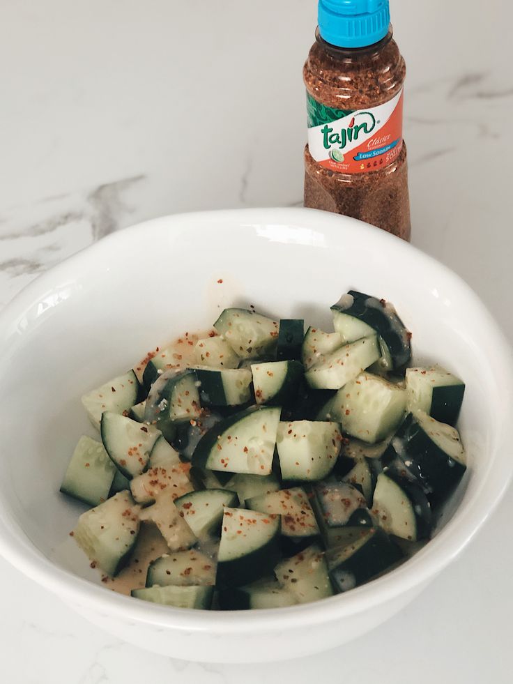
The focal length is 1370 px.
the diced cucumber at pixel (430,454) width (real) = 3 cm
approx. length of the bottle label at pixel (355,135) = 5 cm
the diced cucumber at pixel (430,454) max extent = 4 cm
